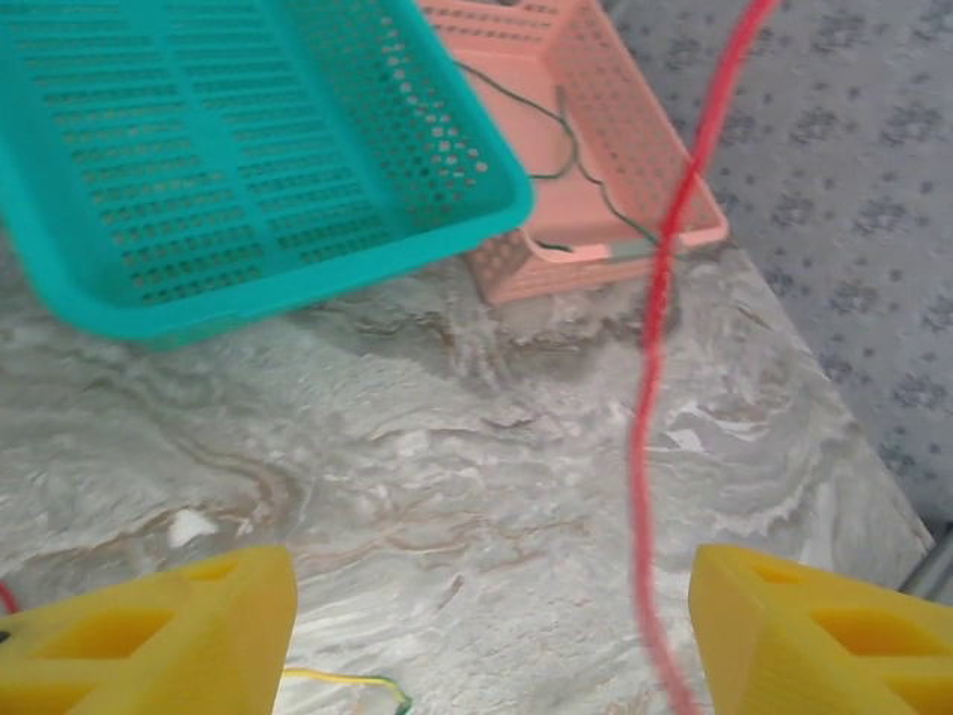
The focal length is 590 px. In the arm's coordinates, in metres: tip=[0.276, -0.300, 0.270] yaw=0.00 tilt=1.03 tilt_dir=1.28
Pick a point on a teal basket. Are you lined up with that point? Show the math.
Teal basket: pixel (219, 164)
Going straight down, the gripper lands at: (276, 652)
Gap right in the image ≈ -0.090 m
Gap up in the image ≈ 0.292 m
Image right, in the arm's axes = (cos(yaw), sin(yaw)) = (cos(0.00), sin(0.00)) = (1.000, 0.000)
Image up, in the arm's axes = (-sin(yaw), cos(yaw)) = (0.000, 1.000)
Move = gap right · image right + gap up · image up = -0.090 · (1.000, 0.000) + 0.292 · (0.000, 1.000) = (-0.090, 0.292) m
New position = tip + move = (0.276, -0.300) + (-0.090, 0.292) = (0.186, -0.008) m
Distance to move = √((-0.090)² + 0.292²) = 0.306 m
Lined up (within 0.02 m)? 0.306 ≥ 0.02, so no
